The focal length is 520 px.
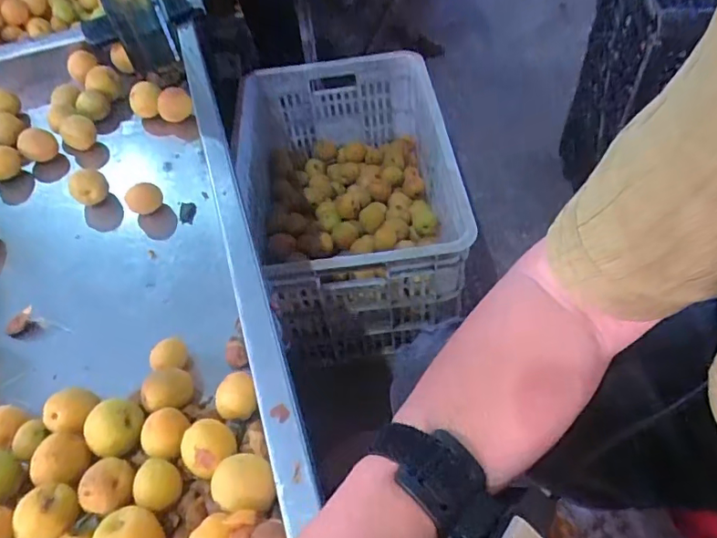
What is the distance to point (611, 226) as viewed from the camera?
0.262 metres

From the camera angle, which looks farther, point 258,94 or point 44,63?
point 258,94

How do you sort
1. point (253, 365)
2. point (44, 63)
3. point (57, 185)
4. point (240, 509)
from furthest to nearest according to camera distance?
1. point (44, 63)
2. point (57, 185)
3. point (253, 365)
4. point (240, 509)

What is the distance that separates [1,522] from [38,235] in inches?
13.74

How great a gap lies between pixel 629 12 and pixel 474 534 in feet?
3.087

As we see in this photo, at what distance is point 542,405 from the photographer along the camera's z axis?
0.905 feet

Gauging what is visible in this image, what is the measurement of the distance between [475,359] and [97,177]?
20.64 inches

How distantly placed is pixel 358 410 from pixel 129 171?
1.791 ft

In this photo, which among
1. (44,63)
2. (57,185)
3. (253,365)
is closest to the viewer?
(253,365)

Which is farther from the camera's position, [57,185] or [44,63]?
[44,63]

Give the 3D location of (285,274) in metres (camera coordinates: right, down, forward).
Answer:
(-0.101, 0.007, 0.715)

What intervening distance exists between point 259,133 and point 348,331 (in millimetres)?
541

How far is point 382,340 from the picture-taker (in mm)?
900

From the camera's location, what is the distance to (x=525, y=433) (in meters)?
0.271

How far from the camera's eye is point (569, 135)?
1.094m

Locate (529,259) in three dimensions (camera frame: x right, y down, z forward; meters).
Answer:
(0.106, -0.006, 0.321)

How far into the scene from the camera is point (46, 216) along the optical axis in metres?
0.641

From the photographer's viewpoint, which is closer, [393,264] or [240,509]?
[240,509]

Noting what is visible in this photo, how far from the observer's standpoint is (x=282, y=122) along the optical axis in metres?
1.159

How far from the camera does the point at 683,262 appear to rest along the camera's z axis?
0.245m

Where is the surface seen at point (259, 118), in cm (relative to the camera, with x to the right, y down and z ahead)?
(-21.8, -33.3, 114.1)

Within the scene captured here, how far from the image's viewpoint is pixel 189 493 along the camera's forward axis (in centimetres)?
39.4

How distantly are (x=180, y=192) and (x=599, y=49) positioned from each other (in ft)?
2.733
